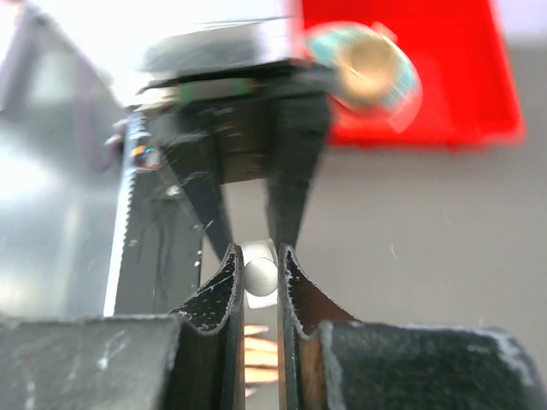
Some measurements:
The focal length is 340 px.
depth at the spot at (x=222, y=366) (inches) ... 2.5
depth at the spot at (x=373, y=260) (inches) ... 19.6
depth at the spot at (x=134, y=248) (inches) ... 19.1
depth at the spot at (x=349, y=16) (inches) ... 23.6
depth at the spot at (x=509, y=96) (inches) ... 19.8
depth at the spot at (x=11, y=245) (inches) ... 18.9
